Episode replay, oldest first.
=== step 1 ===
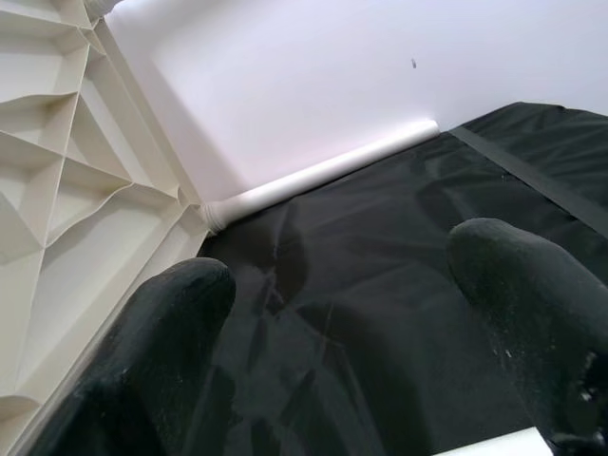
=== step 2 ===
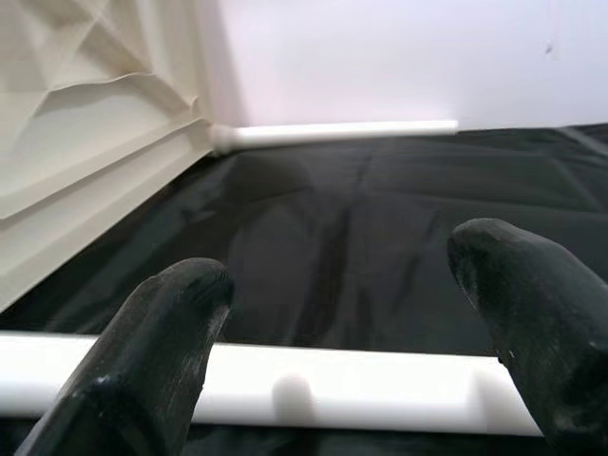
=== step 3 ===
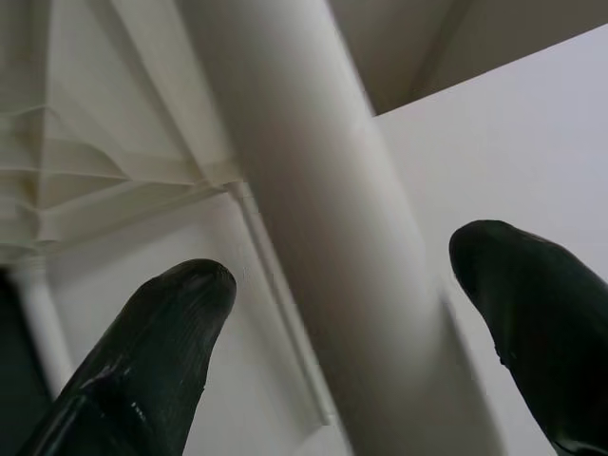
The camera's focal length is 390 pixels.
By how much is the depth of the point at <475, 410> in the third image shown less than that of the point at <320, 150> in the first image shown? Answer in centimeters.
51.4

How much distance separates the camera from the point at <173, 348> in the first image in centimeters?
6.9

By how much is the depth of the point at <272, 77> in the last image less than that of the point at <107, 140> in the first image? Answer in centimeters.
31.3

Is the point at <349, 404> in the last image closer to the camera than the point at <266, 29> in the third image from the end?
Yes.

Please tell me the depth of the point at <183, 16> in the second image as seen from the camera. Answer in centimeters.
51.2

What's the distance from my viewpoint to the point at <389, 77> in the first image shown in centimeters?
55.1

